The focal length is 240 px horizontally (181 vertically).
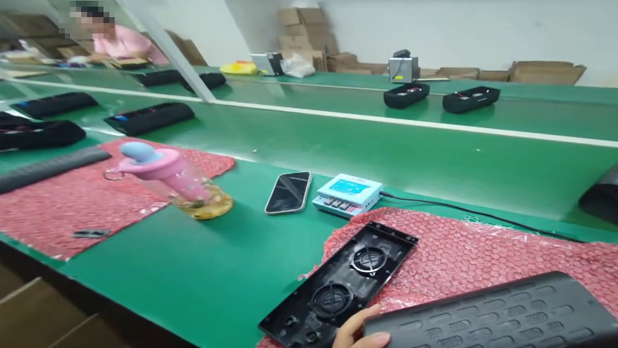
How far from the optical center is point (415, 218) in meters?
0.37

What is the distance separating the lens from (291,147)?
0.79 meters

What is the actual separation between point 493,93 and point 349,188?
31.91 inches

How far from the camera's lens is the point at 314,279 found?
334mm

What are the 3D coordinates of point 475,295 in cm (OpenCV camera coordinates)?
(15.3, 15.8, 17.7)

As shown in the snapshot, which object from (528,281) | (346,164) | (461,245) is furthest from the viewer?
(346,164)

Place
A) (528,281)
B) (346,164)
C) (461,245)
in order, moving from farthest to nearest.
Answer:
(346,164) → (461,245) → (528,281)

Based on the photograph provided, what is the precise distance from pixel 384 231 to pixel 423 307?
17.8 centimetres

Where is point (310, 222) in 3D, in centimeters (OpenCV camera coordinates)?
(0.5, 12.6, 48.6)

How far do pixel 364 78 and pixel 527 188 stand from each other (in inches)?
53.81

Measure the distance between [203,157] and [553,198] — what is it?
2.953 feet

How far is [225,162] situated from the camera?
742 mm

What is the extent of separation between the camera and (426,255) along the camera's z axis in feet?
1.03

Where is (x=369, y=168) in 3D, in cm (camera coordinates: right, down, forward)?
(14.9, -2.0, 59.4)

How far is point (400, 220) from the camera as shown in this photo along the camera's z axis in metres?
0.38

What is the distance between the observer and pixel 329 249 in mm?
382

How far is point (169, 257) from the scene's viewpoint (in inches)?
19.79

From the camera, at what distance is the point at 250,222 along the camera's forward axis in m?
0.53

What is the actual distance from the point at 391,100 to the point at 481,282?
879 mm

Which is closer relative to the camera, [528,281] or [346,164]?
[528,281]

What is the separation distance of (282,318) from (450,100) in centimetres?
94.8
